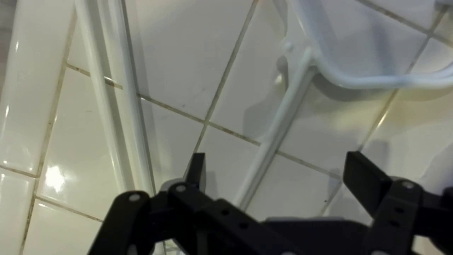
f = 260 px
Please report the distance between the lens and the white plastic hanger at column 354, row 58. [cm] 17.4 cm.
